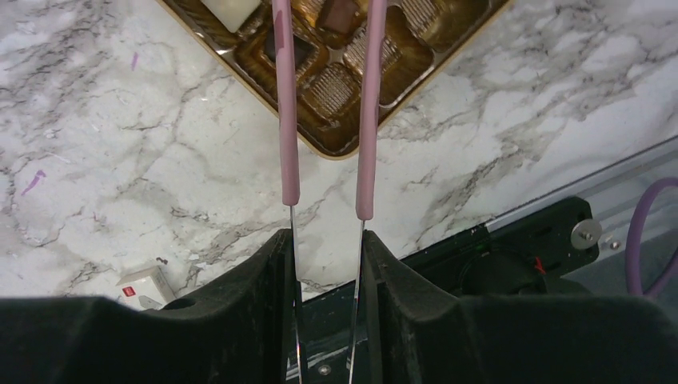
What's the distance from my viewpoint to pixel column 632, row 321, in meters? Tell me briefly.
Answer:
The camera is separated from pixel column 632, row 321 by 0.032 meters.
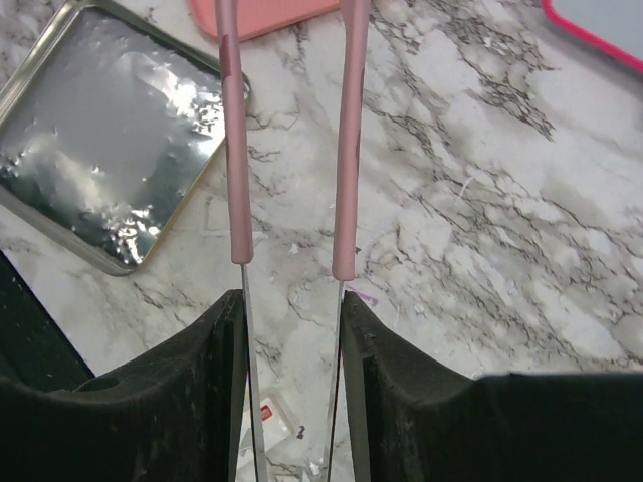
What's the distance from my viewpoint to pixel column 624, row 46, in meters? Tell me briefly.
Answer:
The camera is separated from pixel column 624, row 46 by 0.310 meters.
